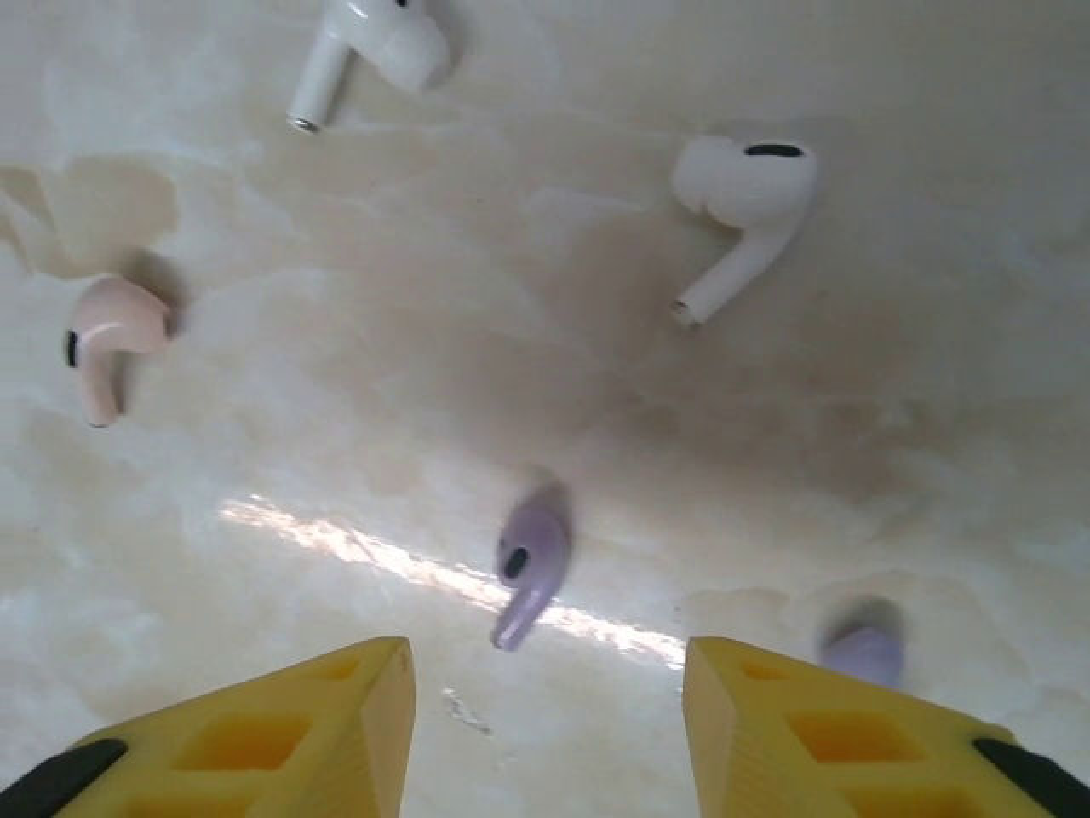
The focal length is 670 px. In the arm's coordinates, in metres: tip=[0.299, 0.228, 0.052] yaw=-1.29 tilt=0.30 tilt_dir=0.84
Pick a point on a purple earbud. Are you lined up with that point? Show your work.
Purple earbud: at (530, 563)
Where the gripper would land: (583, 550)
Error right in the image ≈ -0.011 m
Error up in the image ≈ -0.001 m
Image right, in the arm's axes = (cos(yaw), sin(yaw)) = (cos(-1.29), sin(-1.29)) = (0.277, -0.961)
Image up, in the arm's axes = (-sin(yaw), cos(yaw)) = (0.961, 0.277)
Move = error right × image right + error up × image up = -0.011 × (0.277, -0.961) + (-0.001) × (0.961, 0.277) = (-0.004, 0.010) m
Goal = tip + move = (0.299, 0.228) + (-0.004, 0.010) = (0.295, 0.238) m
Distance to move = √((-0.004)² + 0.010²) = 0.011 m
Lined up (within 0.02 m)? 0.011 < 0.02, so yes
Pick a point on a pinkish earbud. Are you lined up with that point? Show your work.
Pinkish earbud: at (108, 333)
Where the gripper would land: (583, 550)
Error right in the image ≈ -0.090 m
Error up in the image ≈ 0.045 m
Image right, in the arm's axes = (cos(yaw), sin(yaw)) = (cos(-1.29), sin(-1.29)) = (0.277, -0.961)
Image up, in the arm's axes = (-sin(yaw), cos(yaw)) = (0.961, 0.277)
Move = error right × image right + error up × image up = -0.090 × (0.277, -0.961) + 0.045 × (0.961, 0.277) = (0.018, 0.099) m
Goal = tip + move = (0.299, 0.228) + (0.018, 0.099) = (0.317, 0.327) m
Distance to move = √(0.018² + 0.099²) = 0.101 m
Lined up (within 0.02 m)? 0.101 ≥ 0.02, so no
